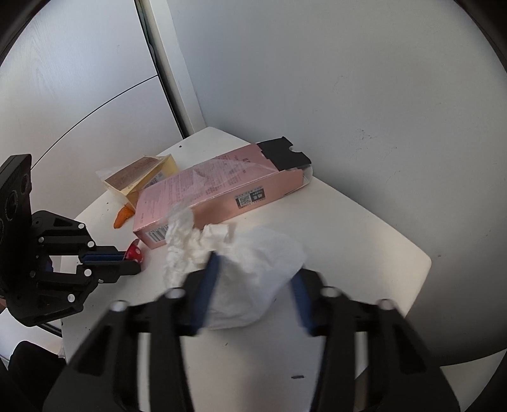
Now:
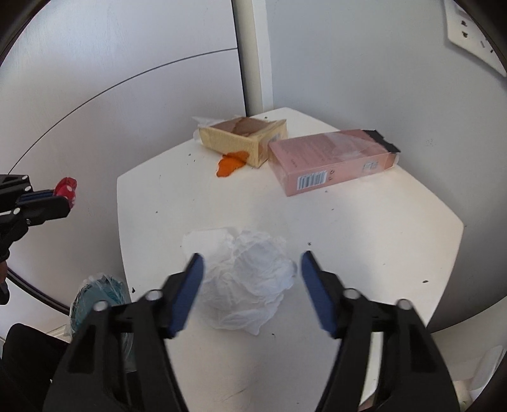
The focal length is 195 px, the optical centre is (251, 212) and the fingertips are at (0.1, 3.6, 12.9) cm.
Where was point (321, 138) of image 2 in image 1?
[189, 173]
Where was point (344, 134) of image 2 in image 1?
[223, 158]
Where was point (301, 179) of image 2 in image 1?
[151, 234]
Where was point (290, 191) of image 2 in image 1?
[150, 245]
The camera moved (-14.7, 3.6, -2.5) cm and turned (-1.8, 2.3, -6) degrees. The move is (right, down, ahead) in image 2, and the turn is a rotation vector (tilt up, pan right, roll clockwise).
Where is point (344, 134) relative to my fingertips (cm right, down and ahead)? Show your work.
Same point in image 1: (223, 158)
Lens distortion: too large to triangulate
Depth ≈ 21.0 cm
Right of the camera ≈ 11.8 cm
Down from the camera ≈ -9.9 cm
From the fingertips = (right, down, depth) - fingertips = (11.8, -9.9, 21.0) - (0.1, 3.6, 12.9) = (11.7, -13.5, 8.1) cm
If I closed now, would that point be between the fingertips? no
